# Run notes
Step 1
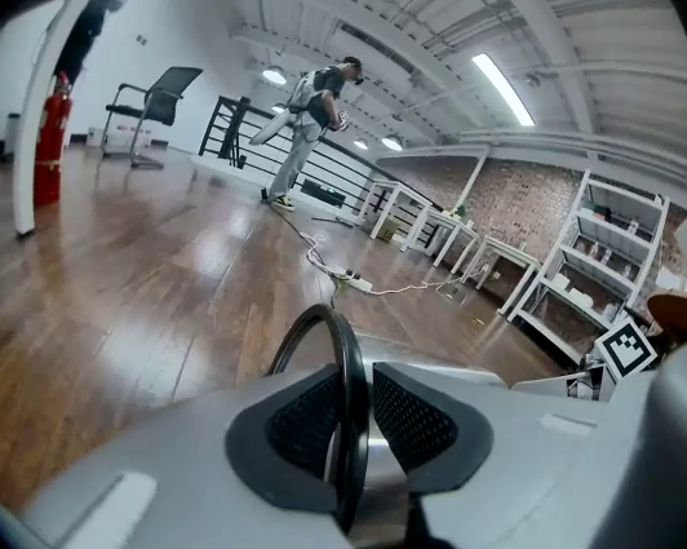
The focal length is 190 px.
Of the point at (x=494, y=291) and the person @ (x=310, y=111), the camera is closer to the person @ (x=310, y=111).
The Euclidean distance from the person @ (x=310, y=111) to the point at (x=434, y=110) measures 3.59 m.
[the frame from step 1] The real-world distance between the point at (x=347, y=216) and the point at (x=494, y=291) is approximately 2.55 m.
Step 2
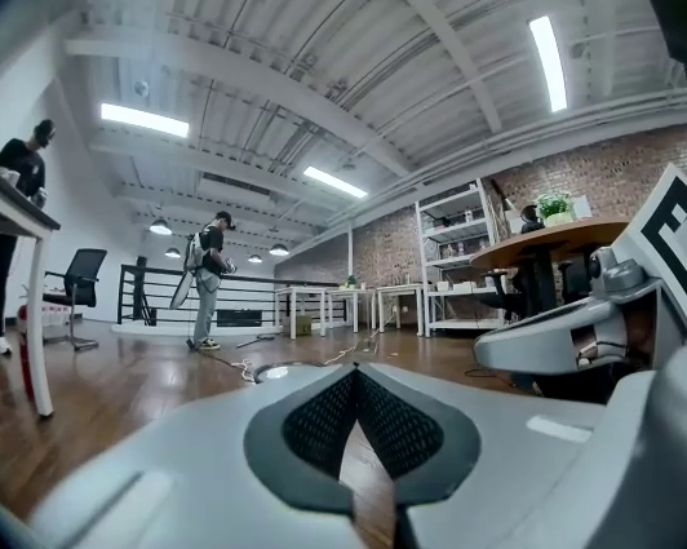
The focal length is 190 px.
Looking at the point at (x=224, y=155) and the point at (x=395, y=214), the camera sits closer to the point at (x=224, y=155).
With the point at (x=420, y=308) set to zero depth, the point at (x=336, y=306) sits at 1.99 m.
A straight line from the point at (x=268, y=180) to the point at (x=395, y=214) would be 2.61 m long.
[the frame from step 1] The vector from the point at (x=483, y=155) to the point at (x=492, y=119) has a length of 0.72 m.
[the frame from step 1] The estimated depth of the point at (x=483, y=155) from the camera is 2.86 m.
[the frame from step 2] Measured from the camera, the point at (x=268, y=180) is 3.32 m away.
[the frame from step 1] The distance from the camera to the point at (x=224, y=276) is 0.54 m.
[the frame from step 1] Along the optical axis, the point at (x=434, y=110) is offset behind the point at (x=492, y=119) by 0.81 m.
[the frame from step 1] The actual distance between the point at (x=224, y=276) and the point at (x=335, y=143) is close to 2.69 m.
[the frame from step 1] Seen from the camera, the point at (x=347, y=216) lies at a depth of 3.01 m.
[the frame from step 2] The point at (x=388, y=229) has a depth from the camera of 3.87 m.
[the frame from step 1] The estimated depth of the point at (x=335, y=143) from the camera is 2.45 m.
